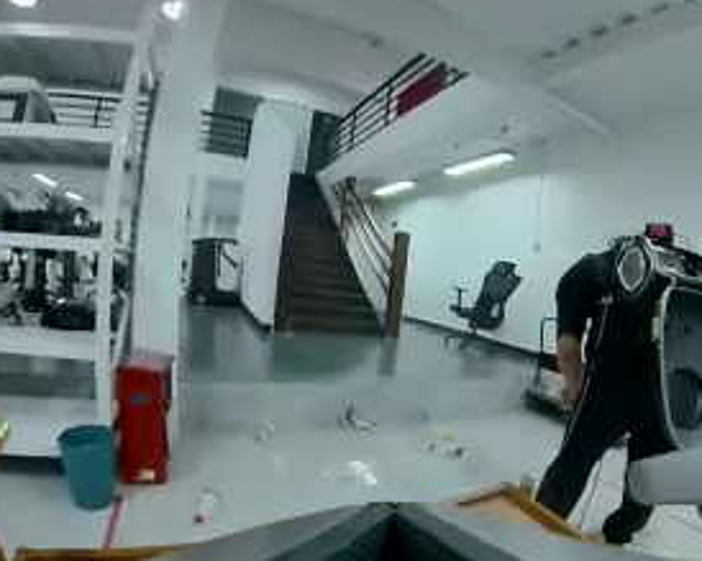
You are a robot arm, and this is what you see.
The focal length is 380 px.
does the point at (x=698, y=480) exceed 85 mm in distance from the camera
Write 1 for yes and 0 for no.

1

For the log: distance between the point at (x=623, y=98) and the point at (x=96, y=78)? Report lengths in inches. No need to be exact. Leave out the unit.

151

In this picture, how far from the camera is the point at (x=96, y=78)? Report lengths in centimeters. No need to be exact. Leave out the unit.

168

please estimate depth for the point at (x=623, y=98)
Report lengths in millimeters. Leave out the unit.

2822

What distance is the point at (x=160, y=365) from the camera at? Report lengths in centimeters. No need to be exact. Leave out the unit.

157

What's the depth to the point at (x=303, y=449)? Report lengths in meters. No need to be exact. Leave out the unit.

1.98

